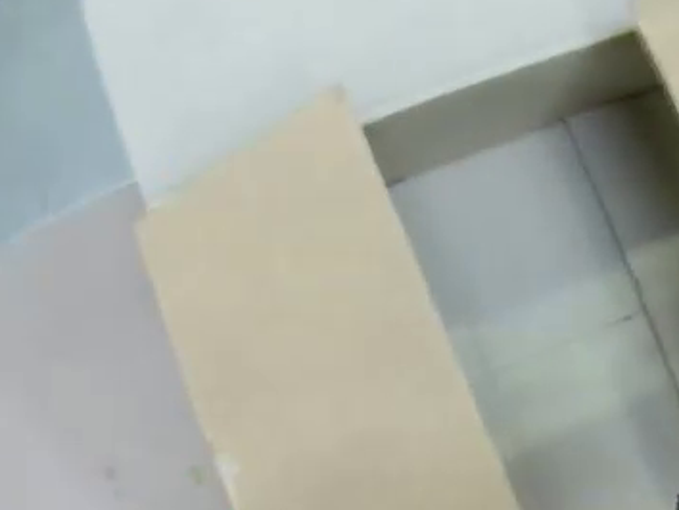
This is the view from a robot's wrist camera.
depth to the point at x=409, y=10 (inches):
12.3
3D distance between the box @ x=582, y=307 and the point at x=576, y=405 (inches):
2.2
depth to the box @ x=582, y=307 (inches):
14.8
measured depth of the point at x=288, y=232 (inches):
10.7
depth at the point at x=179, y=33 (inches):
12.7
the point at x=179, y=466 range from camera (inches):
15.7
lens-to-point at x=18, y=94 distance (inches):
61.1
